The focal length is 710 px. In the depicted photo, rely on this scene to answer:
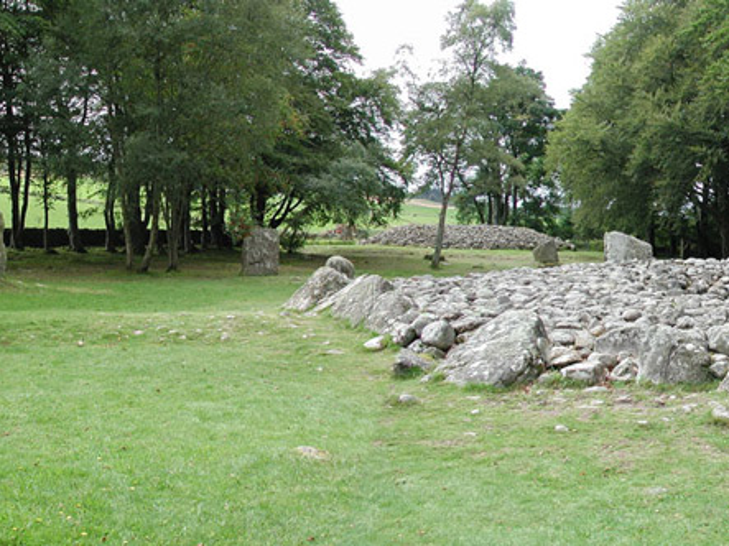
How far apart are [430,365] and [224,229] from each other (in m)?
33.1

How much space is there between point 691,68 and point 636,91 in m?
2.68

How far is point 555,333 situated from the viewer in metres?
9.30

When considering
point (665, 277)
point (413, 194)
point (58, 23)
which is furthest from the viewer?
point (413, 194)

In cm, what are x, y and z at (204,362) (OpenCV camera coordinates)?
(-214, 122, 989)

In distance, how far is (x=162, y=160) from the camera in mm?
22429

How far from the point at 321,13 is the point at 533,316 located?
98.4 ft

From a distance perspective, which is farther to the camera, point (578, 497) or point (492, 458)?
point (492, 458)

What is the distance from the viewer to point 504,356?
8153 mm

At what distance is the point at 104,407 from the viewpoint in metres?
7.22

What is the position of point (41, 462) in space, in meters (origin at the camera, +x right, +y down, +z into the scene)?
(-2.23, 1.33, 5.18)

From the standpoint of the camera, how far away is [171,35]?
22.6 metres

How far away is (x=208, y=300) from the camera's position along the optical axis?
1774 cm

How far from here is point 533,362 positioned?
26.5ft

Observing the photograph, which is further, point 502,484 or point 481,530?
point 502,484

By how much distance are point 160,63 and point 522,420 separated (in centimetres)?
2044

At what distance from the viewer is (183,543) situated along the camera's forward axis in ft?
13.1

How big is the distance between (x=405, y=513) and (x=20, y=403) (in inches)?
181

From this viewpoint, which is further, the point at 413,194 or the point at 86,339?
the point at 413,194

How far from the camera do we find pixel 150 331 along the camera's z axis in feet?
39.4

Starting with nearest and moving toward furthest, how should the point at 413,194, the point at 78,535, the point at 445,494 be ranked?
the point at 78,535 < the point at 445,494 < the point at 413,194

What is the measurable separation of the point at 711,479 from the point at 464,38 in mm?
26708

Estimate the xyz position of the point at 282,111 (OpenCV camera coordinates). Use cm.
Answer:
(-295, -592, 2637)
